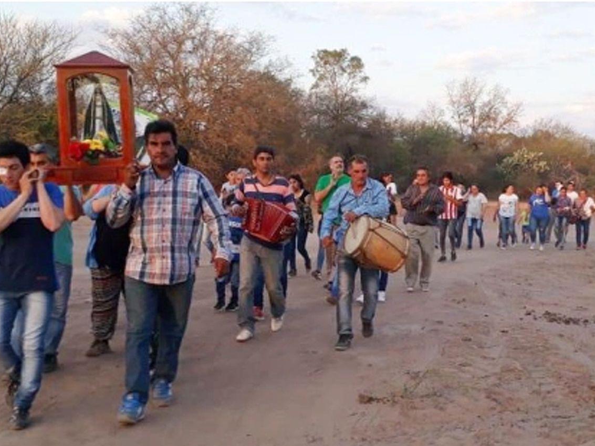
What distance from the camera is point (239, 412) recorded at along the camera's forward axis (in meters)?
6.15

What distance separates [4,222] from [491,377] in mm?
3987

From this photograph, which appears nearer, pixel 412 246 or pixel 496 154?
pixel 412 246

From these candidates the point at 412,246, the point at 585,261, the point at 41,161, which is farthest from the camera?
the point at 585,261

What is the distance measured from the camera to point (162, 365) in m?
6.30

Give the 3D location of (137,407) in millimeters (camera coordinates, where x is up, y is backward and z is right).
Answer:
(-1240, -5779, -1076)

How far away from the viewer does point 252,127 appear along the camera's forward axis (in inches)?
1475

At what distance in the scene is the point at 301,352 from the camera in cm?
796

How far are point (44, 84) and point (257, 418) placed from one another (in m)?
32.8

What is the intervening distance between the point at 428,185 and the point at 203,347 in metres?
5.46

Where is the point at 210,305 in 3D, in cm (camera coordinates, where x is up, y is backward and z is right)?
(-102, -1075, -109)

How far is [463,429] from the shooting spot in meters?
5.71

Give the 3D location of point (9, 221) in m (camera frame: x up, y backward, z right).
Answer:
(0.01, -5.48, -1.84)

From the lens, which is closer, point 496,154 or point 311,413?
point 311,413

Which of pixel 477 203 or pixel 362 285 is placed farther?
pixel 477 203

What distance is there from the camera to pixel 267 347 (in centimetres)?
821

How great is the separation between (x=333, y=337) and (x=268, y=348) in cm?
80

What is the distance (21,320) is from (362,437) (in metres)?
2.54

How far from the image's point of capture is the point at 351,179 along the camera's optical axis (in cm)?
938

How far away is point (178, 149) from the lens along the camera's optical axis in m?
7.04

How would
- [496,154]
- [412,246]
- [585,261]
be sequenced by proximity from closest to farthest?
1. [412,246]
2. [585,261]
3. [496,154]

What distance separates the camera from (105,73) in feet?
19.8

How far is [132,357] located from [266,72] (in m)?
33.9
